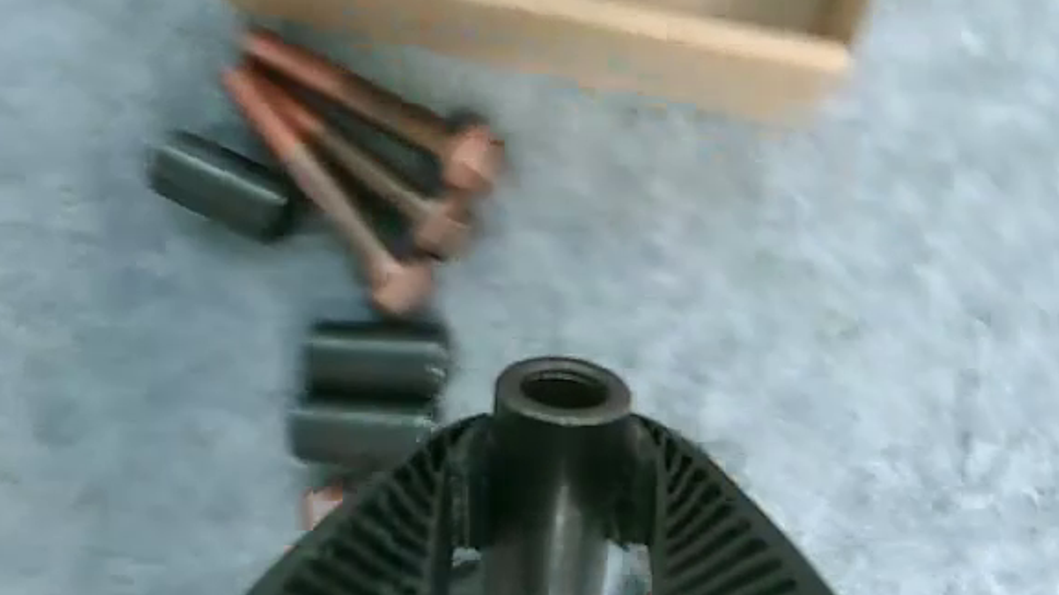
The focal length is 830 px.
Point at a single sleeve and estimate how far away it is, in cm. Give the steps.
Location: (220, 185)
Edge pixels: (210, 218), (241, 156)
Size in the image = √((241 - 210)² + (218 - 156)²) = 69 px
Actual size ≈ 1.7 cm
Distance from the camera = focal length × actual size / size in the image = 830 × 1.7 / 69 = 20.4 cm
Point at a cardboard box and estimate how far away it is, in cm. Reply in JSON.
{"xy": [540, 11], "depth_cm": 16.8}
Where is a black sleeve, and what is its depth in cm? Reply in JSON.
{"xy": [555, 524], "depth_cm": 11.6}
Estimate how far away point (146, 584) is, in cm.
21.7
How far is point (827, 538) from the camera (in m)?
0.210
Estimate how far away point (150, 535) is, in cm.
21.8
